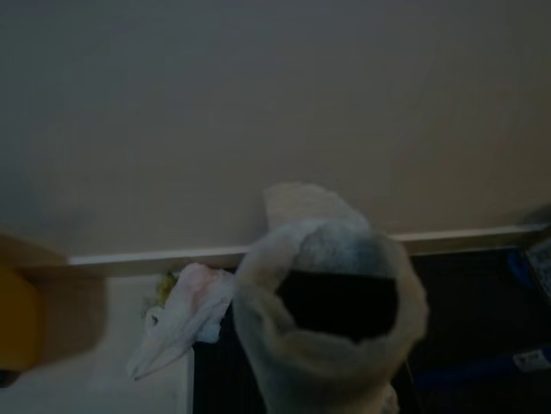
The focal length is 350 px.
What's the distance from my viewpoint to the surface at column 233, row 78 in metres? A rough figure will do. Leave out the unit.
Answer: 0.37
What's the distance from my viewpoint to the surface at column 31, row 161 in metres? A rough figure will do. Leave out the unit.
Answer: 0.44
What's the distance from my viewpoint to the surface at column 494, row 86 in metres? A rough figure will do. Leave out the unit.
Answer: 0.42
What's the distance from my viewpoint to the surface at column 168, row 266 in metres? A rough figure will do. Leave out the unit.
Answer: 0.74
